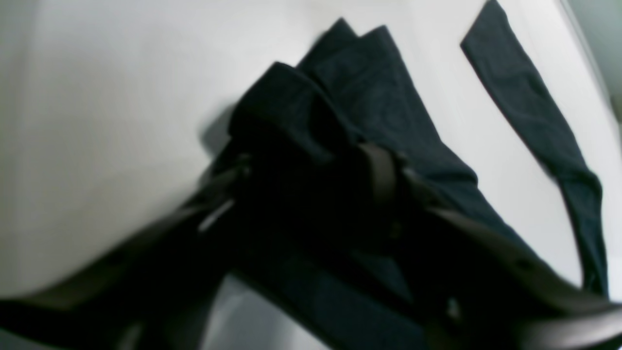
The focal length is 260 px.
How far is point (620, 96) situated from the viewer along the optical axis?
0.48 metres

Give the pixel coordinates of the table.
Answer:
(96, 121)

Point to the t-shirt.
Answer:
(389, 83)
